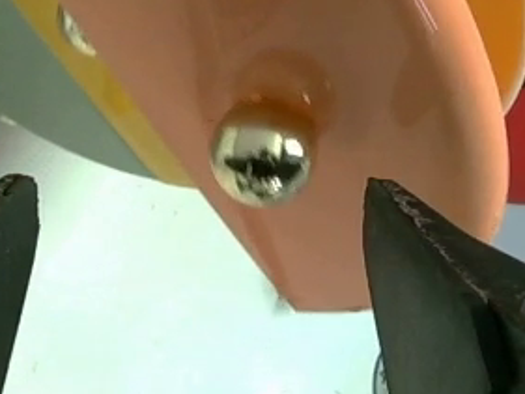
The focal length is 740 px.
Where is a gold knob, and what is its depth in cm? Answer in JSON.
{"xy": [258, 155], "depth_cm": 15.2}
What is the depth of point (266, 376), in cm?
59.5
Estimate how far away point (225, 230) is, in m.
0.54
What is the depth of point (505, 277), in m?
0.09
